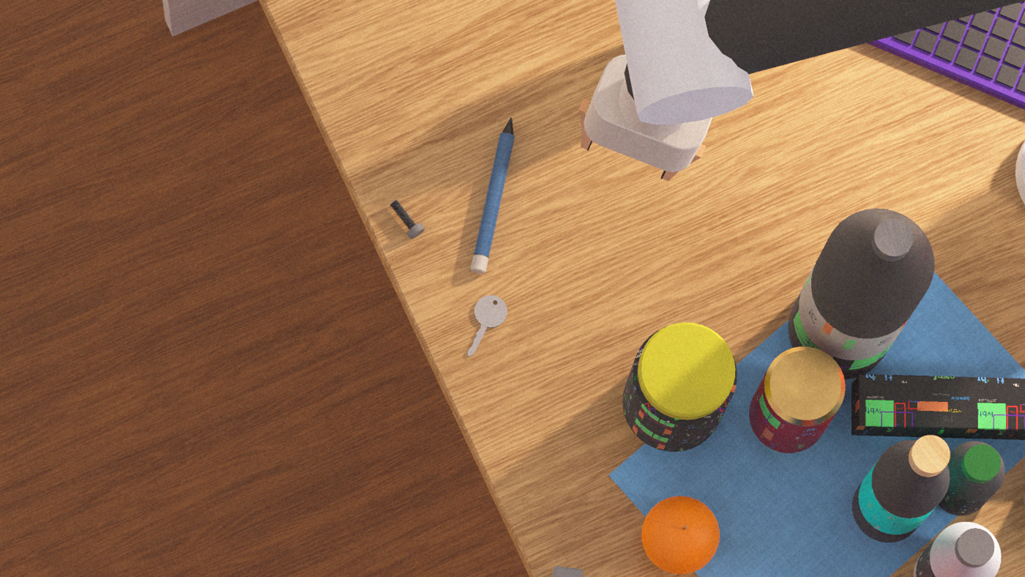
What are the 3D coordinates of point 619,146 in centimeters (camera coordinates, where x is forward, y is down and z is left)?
(277.5, -10.6, -8.0)

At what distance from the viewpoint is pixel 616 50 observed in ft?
10.551

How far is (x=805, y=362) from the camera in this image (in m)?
3.032

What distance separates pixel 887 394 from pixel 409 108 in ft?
1.561

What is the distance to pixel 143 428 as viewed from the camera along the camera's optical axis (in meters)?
3.933

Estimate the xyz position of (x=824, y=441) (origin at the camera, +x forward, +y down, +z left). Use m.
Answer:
(3.142, 0.129, -0.263)

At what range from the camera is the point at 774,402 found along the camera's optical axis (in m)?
3.023

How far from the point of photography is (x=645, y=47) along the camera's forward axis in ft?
8.490

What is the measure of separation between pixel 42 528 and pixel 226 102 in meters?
0.501

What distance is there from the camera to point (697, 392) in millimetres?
3008

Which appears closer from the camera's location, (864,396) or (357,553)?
(864,396)

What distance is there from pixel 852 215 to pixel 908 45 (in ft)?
1.044

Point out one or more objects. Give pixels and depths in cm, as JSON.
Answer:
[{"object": "can", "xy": [796, 400], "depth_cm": 302.4}]

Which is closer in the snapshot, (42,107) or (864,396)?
(864,396)

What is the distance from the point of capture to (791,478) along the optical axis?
3.133 meters

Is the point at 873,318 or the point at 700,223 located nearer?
the point at 873,318

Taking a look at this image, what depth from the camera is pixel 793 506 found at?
10.260 ft

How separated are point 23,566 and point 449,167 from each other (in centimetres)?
93.0
